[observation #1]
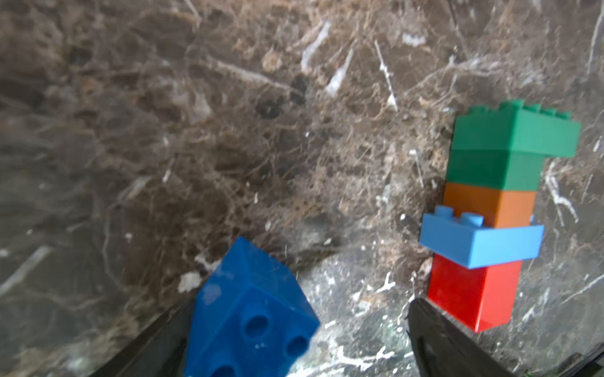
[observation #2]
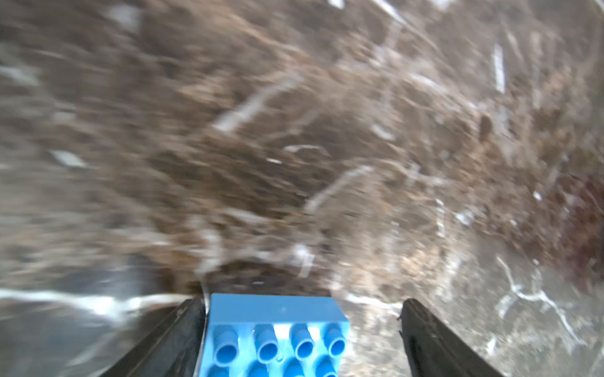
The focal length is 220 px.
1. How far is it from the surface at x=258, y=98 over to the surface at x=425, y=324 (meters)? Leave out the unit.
0.104
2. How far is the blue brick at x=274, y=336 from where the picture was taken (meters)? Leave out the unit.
0.088
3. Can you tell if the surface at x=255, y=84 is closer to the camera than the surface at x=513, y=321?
Yes
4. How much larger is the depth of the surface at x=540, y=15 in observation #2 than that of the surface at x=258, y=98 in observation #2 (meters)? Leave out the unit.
0.052
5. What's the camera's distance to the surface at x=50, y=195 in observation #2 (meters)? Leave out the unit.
0.075
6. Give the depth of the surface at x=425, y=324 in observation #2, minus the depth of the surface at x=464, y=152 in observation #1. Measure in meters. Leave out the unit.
-0.054
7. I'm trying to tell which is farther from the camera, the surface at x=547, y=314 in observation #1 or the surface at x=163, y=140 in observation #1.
surface at x=547, y=314 in observation #1
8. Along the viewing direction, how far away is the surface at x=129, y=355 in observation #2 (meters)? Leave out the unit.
0.065
